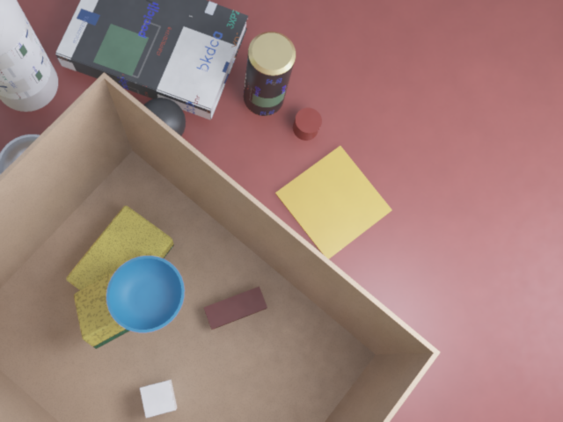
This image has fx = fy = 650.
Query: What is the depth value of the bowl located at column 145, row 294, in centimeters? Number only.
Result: 69.3
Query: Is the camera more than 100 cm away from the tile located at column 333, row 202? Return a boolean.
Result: false
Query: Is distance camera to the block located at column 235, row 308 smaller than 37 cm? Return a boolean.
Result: false
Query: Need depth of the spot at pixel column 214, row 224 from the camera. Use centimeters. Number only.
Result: 80.8
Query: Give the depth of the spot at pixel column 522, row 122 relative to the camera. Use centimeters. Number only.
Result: 88.5
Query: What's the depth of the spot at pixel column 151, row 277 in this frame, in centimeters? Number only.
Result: 69.8
